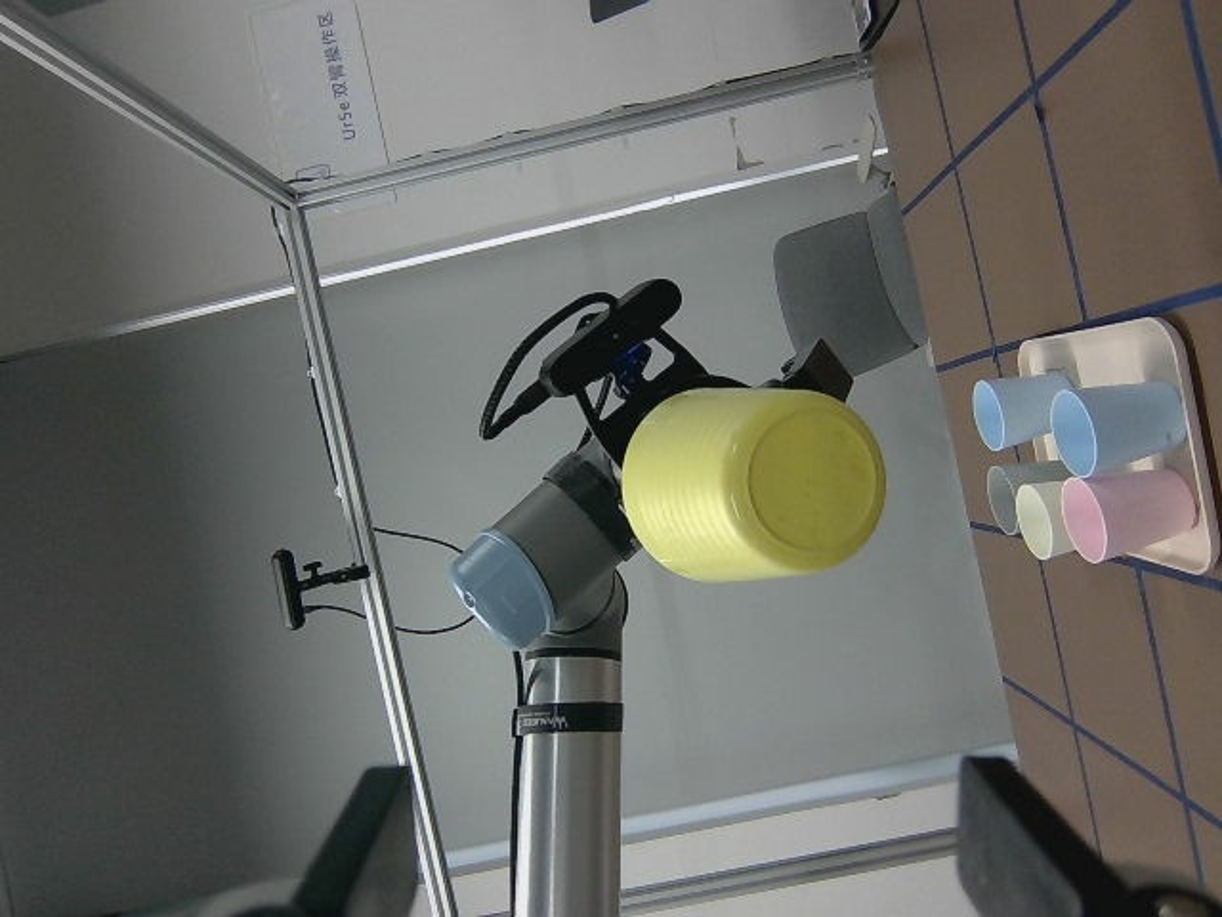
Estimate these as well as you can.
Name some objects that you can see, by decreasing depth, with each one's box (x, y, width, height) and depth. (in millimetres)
1. gray plastic cup: [987, 460, 82, 75], 948 mm
2. blue plastic cup: [972, 373, 101, 78], 896 mm
3. white tray: [1018, 317, 202, 256], 760 mm
4. pink plastic cup: [1062, 470, 135, 94], 733 mm
5. blue plastic cup: [1050, 382, 138, 96], 715 mm

